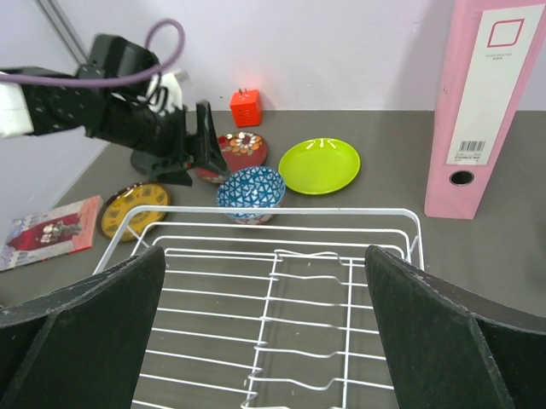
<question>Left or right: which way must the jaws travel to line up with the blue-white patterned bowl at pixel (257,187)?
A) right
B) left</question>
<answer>B</answer>
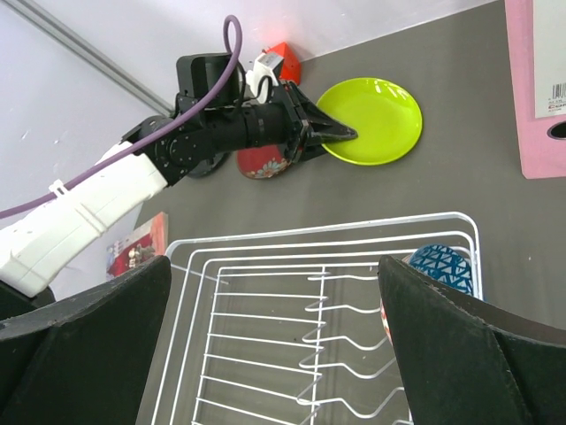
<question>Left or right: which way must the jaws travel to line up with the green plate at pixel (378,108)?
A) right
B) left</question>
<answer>A</answer>
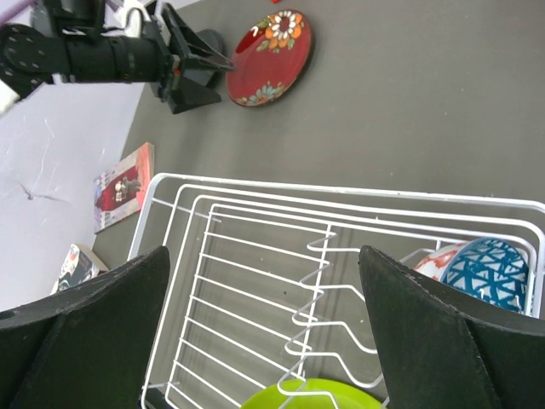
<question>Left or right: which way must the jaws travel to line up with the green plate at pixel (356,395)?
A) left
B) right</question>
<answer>B</answer>
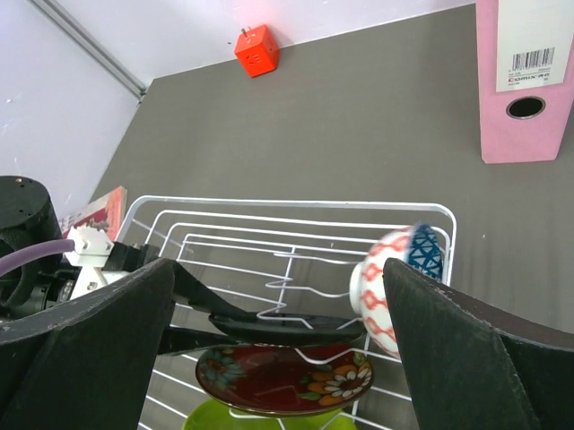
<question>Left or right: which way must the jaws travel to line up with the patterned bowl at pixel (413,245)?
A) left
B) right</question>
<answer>B</answer>
